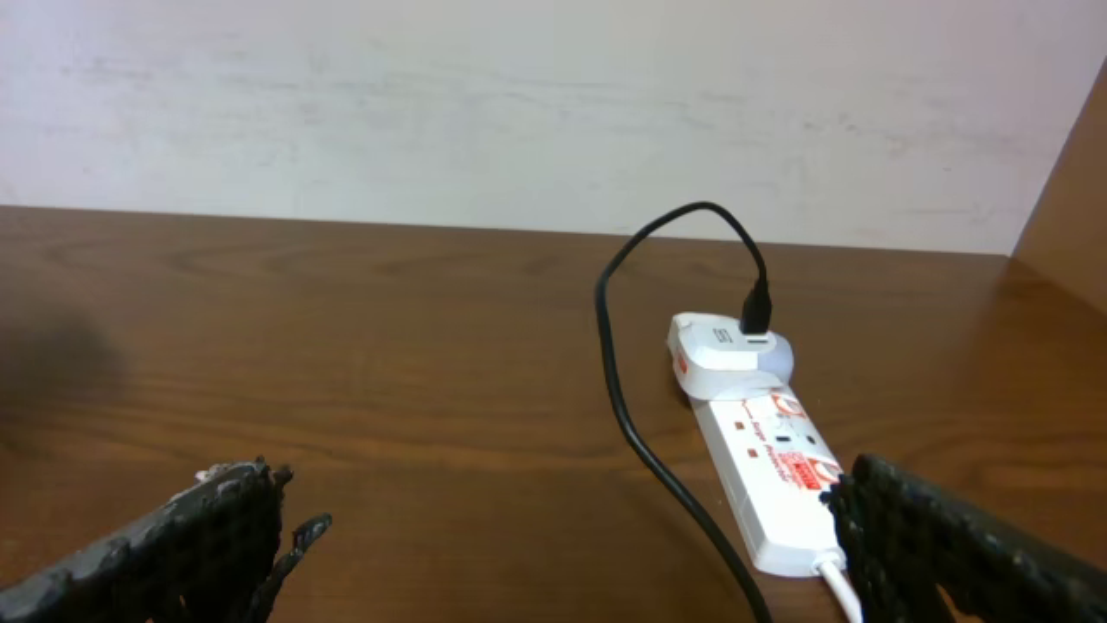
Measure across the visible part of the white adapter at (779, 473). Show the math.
Physical size ≈ 15.9 cm
Edge pixels: (714, 315), (820, 574)
Apparent size = sqrt((820 - 714)^2 + (574 - 315)^2) = 280 px
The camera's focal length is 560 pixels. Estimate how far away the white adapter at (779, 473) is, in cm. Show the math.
Distance = focal length * physical size / apparent size = 560 * 15.9 / 280 = 31.8 cm
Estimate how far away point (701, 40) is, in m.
0.54
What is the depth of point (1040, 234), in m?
0.63
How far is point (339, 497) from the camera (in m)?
0.30
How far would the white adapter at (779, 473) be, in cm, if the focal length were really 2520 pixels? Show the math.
Distance = focal length * physical size / apparent size = 2520 * 15.9 / 280 = 143.1 cm
